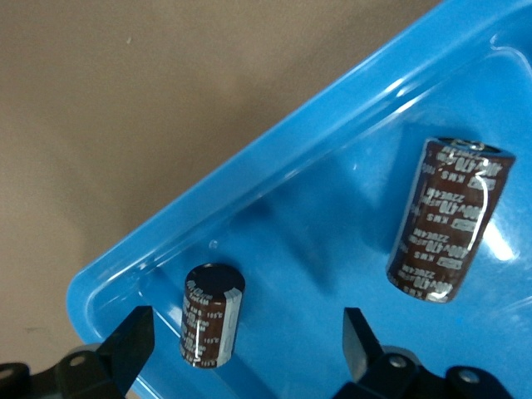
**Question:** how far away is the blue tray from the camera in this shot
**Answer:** ~15.4 cm

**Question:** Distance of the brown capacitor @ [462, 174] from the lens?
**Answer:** ~10.9 cm

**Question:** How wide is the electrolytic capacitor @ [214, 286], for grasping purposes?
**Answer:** ~2.6 cm

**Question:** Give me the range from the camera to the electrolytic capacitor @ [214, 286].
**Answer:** ~15.4 cm

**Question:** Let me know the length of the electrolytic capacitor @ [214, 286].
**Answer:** ~5.2 cm

